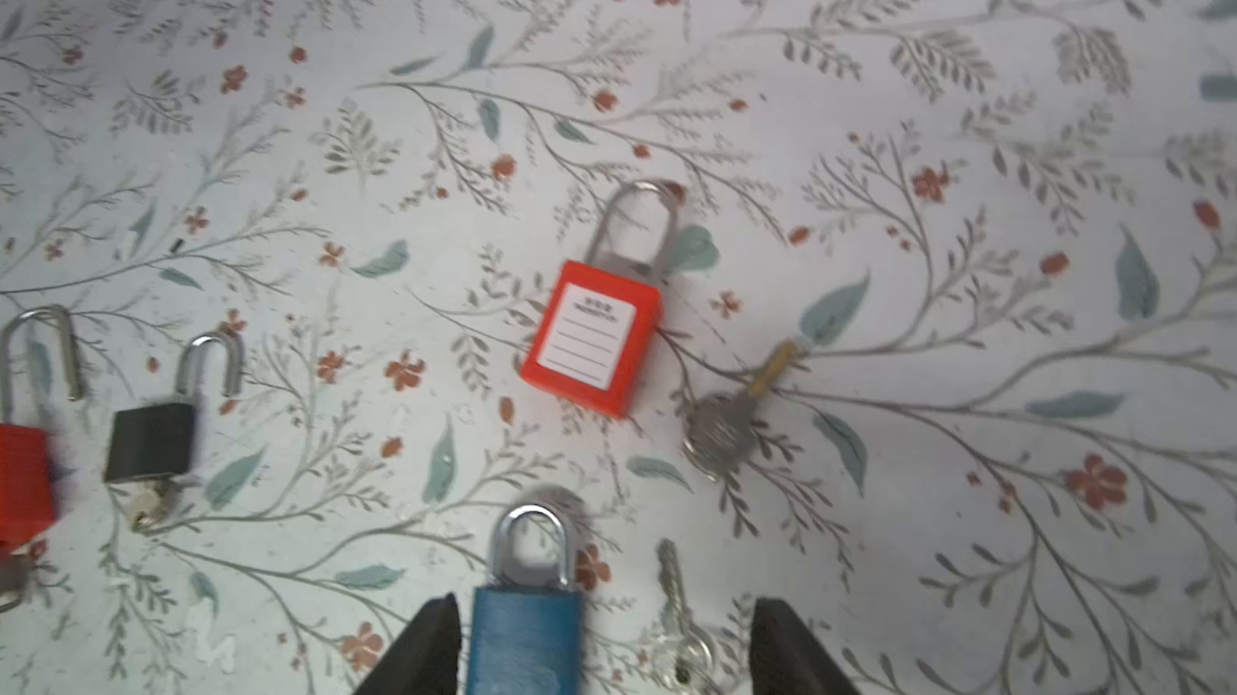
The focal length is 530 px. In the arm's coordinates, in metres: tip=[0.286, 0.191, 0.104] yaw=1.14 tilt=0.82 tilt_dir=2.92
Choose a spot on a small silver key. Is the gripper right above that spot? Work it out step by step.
Small silver key: pixel (681, 646)
Where the gripper would land: (660, 576)
Gap right in the picture ≈ 0.006 m
Gap up in the picture ≈ -0.020 m
Picture right, in the arm's axes = (cos(yaw), sin(yaw)) = (cos(1.14), sin(1.14)) = (0.418, 0.909)
Picture up, in the arm's axes = (-sin(yaw), cos(yaw)) = (-0.909, 0.418)
Move = gap right × picture right + gap up × picture up = 0.006 × (0.418, 0.909) + (-0.020) × (-0.909, 0.418) = (0.021, -0.003) m
Goal = tip + move = (0.286, 0.191) + (0.021, -0.003) = (0.307, 0.188) m
Length of the move = √(0.021² + (-0.003)²) = 0.021 m
Lined up (within 0.02 m)? 0.021 ≥ 0.02, so no
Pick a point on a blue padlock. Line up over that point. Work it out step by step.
Blue padlock: pixel (523, 658)
Where the gripper would land: (660, 576)
Gap right in the picture ≈ -0.043 m
Gap up in the picture ≈ -0.022 m
Picture right, in the arm's axes = (cos(yaw), sin(yaw)) = (cos(1.14), sin(1.14)) = (0.418, 0.909)
Picture up, in the arm's axes = (-sin(yaw), cos(yaw)) = (-0.909, 0.418)
Move = gap right × picture right + gap up × picture up = -0.043 × (0.418, 0.909) + (-0.022) × (-0.909, 0.418) = (0.002, -0.048) m
Goal = tip + move = (0.286, 0.191) + (0.002, -0.048) = (0.288, 0.143) m
Length of the move = √(0.002² + (-0.048)²) = 0.048 m
Lined up before the move (within 0.02 m)? 0.048 ≥ 0.02, so no
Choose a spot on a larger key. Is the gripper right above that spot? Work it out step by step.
Larger key: pixel (726, 418)
Where the gripper would land: (660, 576)
Gap right in the picture ≈ 0.026 m
Gap up in the picture ≈ 0.048 m
Picture right, in the arm's axes = (cos(yaw), sin(yaw)) = (cos(1.14), sin(1.14)) = (0.418, 0.909)
Picture up, in the arm's axes = (-sin(yaw), cos(yaw)) = (-0.909, 0.418)
Move = gap right × picture right + gap up × picture up = 0.026 × (0.418, 0.909) + 0.048 × (-0.909, 0.418) = (-0.033, 0.044) m
Goal = tip + move = (0.286, 0.191) + (-0.033, 0.044) = (0.253, 0.235) m
Length of the move = √((-0.033)² + 0.044²) = 0.055 m
Lined up (within 0.02 m)? 0.055 ≥ 0.02, so no
